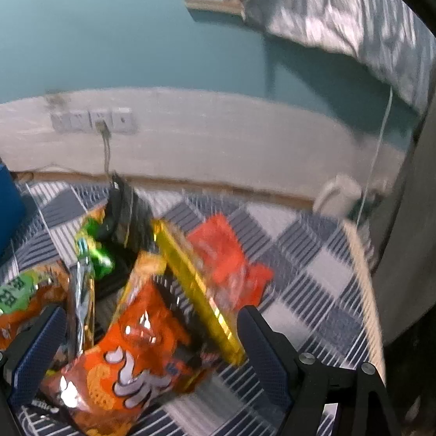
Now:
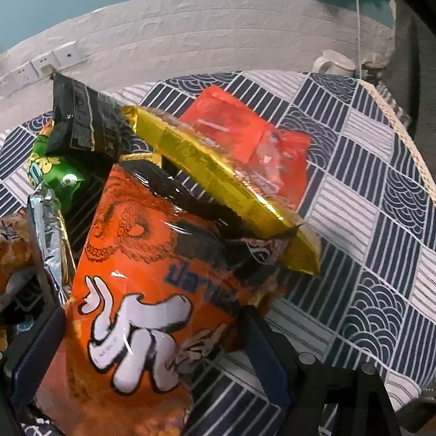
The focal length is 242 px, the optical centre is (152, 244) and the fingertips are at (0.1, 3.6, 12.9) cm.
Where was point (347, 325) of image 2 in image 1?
[256, 402]
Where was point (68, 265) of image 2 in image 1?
[92, 316]
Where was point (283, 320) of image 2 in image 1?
[212, 387]
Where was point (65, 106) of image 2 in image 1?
[116, 207]
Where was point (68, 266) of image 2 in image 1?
[91, 317]
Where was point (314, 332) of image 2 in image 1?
[230, 401]
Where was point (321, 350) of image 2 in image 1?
[231, 413]
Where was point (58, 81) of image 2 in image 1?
[115, 181]
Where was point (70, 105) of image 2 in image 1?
[119, 206]
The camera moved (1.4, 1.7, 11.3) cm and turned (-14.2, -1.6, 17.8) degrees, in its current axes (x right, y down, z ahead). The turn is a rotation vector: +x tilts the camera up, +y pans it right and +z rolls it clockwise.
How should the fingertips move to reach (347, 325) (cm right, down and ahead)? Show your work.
Match in image 1: (256, 402)
Lens distortion: too large to triangulate
Depth by eye ≈ 14.4 cm
Right of the camera ≈ 16.2 cm
Down from the camera ≈ 6.8 cm
From the fingertips = (right, down, depth) - fingertips = (16.2, 6.8, 14.4) - (0.1, 3.6, 12.9) = (16.1, 3.2, 1.5) cm
Between the fingers? no
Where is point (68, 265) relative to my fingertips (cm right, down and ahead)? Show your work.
Match in image 1: (92, 316)
Lens distortion: small
Without the rotation = (92, 316) rotated by (14.2, 1.6, -17.8) degrees = (116, 268)
Disparity in x = 116 - 68 = 48 px
Pixels from centre = 116 - 152 = -36 px
Depth = (focal length · move right - pixels from centre · move ahead) / disparity = (242 · 1.4 - (-36) · 11.3) / 48 = (338.8 - (-406.8)) / 48 = 745.6 / 48 = 15.5 cm
Right of the camera ≈ -5.6 cm
Down from the camera ≈ 1.4 cm
From the fingertips = (right, down, depth) - fingertips = (-5.6, 1.4, 15.5) - (0.1, 3.6, 12.9) = (-5.7, -2.2, 2.6) cm
Between the fingers? no
